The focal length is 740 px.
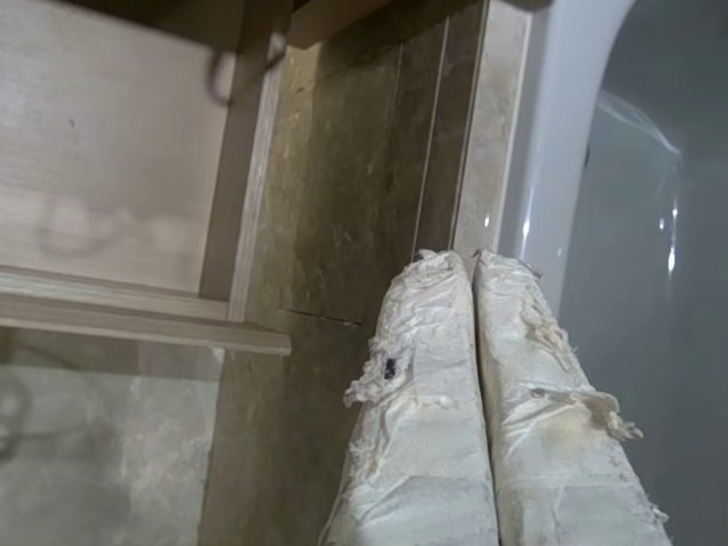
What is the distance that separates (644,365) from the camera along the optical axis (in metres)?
1.198

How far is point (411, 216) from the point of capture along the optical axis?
68.3 cm

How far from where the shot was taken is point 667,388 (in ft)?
3.958

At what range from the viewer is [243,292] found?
74.4cm

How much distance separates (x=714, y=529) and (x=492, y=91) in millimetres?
856

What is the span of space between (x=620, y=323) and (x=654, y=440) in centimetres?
21.5

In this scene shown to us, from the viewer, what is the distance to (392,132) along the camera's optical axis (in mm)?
738

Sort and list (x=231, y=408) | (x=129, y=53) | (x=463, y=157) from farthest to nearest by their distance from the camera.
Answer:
(x=231, y=408), (x=129, y=53), (x=463, y=157)

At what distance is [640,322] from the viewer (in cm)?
119.6

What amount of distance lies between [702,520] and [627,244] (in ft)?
1.508

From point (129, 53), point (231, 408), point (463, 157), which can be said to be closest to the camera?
point (463, 157)

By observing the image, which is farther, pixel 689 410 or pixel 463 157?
pixel 689 410

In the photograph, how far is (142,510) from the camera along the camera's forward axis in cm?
105.4

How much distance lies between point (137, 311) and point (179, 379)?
447 mm

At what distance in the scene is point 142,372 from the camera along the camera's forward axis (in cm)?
105.1

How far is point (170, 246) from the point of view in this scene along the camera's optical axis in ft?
2.693

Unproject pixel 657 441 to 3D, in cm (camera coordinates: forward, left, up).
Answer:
(119.7, -49.7, -28.5)

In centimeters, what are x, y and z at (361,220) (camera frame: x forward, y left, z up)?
(76.8, 0.1, 5.3)

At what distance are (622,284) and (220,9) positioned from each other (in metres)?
0.740

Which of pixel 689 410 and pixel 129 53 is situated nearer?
pixel 129 53

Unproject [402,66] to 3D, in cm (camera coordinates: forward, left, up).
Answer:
(73.9, -3.9, 20.3)

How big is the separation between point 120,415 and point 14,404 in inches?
5.30

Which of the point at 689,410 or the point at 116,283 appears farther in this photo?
the point at 689,410
